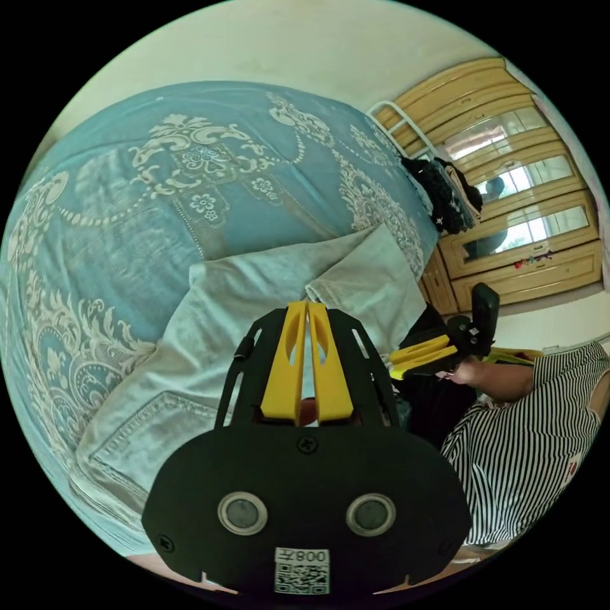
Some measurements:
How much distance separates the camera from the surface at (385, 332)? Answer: 42.4 centimetres
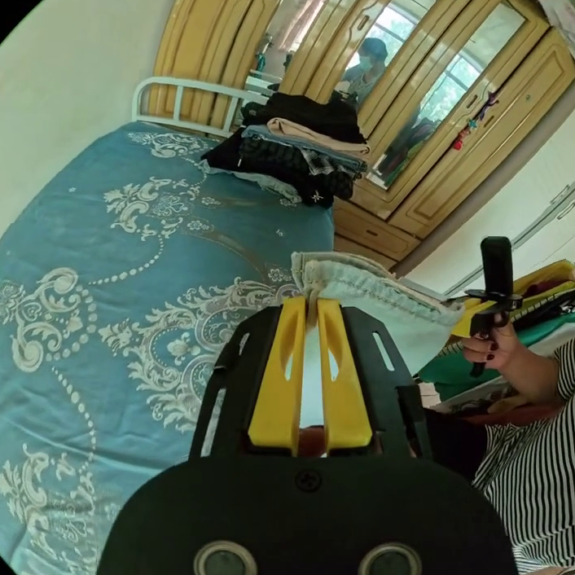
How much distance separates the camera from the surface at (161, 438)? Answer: 35.7 centimetres
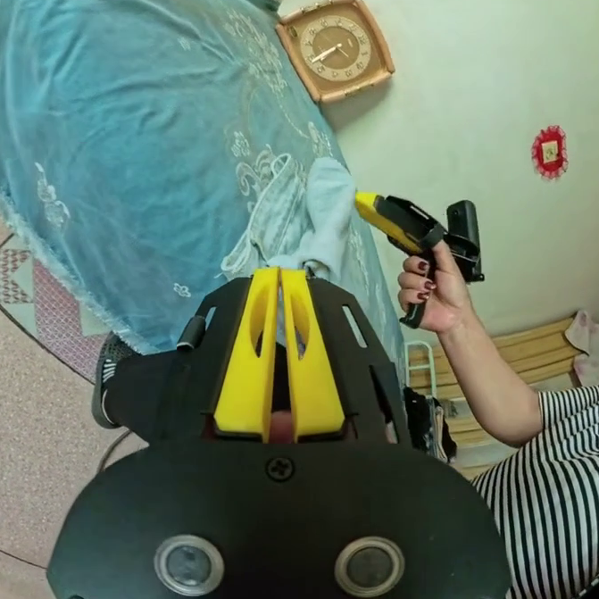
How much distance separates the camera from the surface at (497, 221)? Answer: 135.7 centimetres
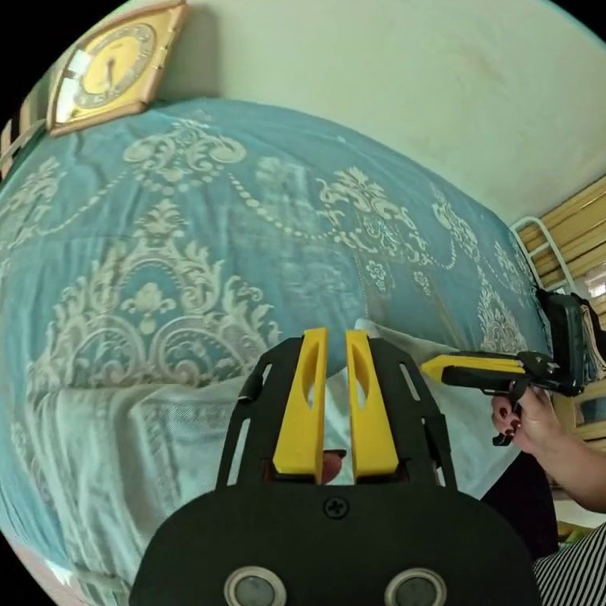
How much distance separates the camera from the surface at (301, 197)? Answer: 46.5 centimetres
